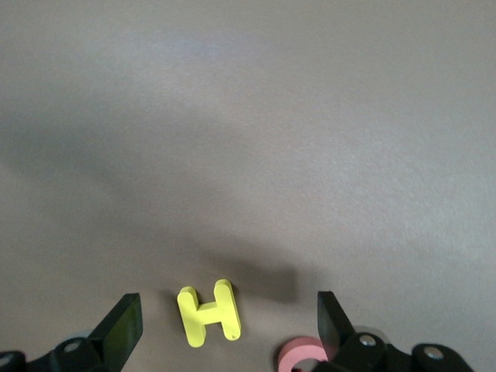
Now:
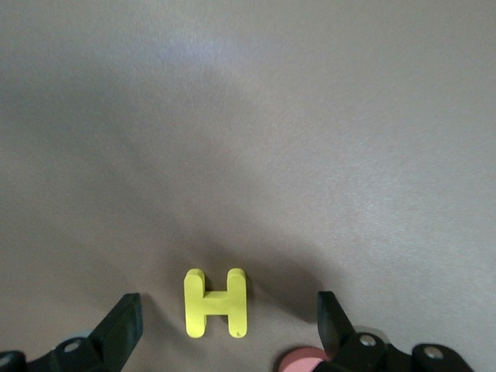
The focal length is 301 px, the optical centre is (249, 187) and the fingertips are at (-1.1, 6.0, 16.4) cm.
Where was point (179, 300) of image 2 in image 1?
[175, 313]
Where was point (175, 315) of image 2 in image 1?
[173, 326]
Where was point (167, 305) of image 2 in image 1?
[164, 318]
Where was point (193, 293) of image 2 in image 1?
[187, 308]
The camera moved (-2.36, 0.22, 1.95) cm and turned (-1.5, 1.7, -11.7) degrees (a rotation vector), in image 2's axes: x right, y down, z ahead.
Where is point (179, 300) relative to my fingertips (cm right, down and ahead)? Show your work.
In image 1: (175, 313)
Lens distortion: small
With the camera's turn undone = (175, 313) rotated by (1.5, -1.7, 11.7) degrees = (143, 287)
Shift in x = 143 - 179 = -36 px
Pixels from centre = 143 - 249 = -106 px
Depth = (focal length × move right - pixels from centre × move ahead) / shift = (301 × (-2.36) - (-106) × 1.95) / (-36) = (-710.36 - (-206.7)) / (-36) = -503.66 / (-36) = 14.0 cm
Right of the camera = (x - centre x) × depth / focal length = (179 - 249) × 14.0 / 301 = -3.3 cm
Down from the camera = (y - centre y) × depth / focal length = (300 - 187) × 14.0 / 301 = 5.3 cm
Offset = (right, down, depth) - fingertips = (-3.3, 5.3, 14.0) - (-1.1, 6.0, 16.4) = (-2.2, -0.7, -2.4) cm
Would closing now pinch that exact spot? maybe
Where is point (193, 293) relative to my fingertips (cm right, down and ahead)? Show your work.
In image 1: (187, 308)
Lens distortion: small
With the camera's turn undone = (187, 308) rotated by (1.5, -1.7, 11.7) degrees = (156, 284)
Shift in x = 156 - 193 = -37 px
Pixels from centre = 156 - 249 = -93 px
Depth = (focal length × move right - pixels from centre × move ahead) / shift = (301 × (-2.36) - (-93) × 1.95) / (-37) = (-710.36 - (-181.35)) / (-37) = -529.01 / (-37) = 14.3 cm
Right of the camera = (x - centre x) × depth / focal length = (193 - 249) × 14.3 / 301 = -2.7 cm
Down from the camera = (y - centre y) × depth / focal length = (293 - 187) × 14.3 / 301 = 5.0 cm
Offset = (right, down, depth) - fingertips = (-2.7, 5.0, 14.3) - (-1.1, 6.0, 16.4) = (-1.6, -1.0, -2.1) cm
Would closing now pinch that exact spot? maybe
